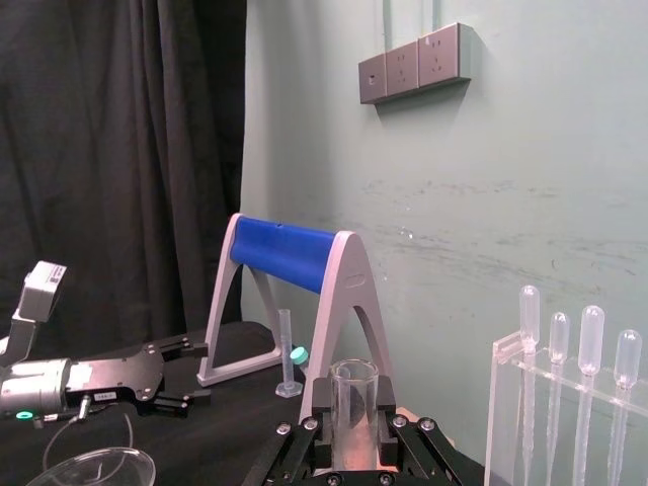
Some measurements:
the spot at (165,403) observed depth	42.2 centimetres
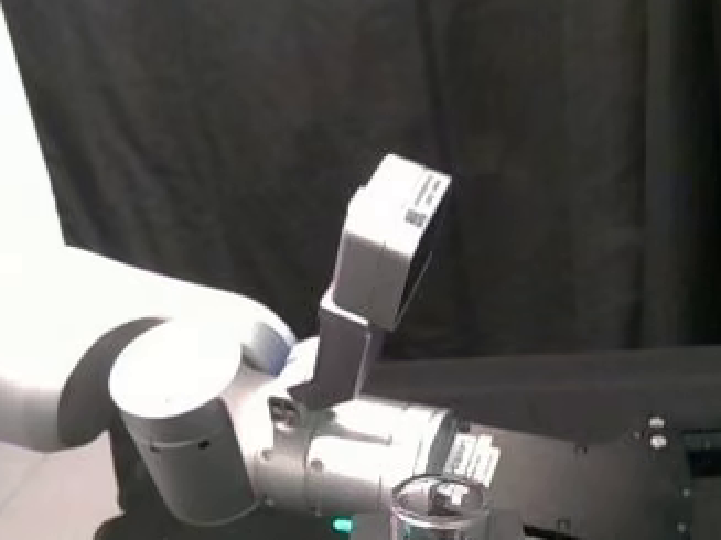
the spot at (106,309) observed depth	43.4 centimetres
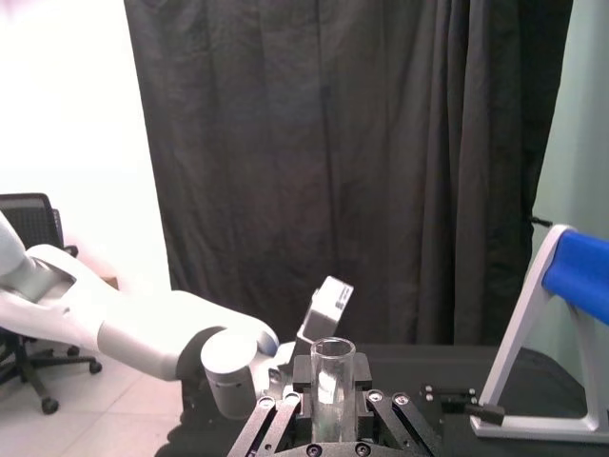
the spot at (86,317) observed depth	44.1 centimetres
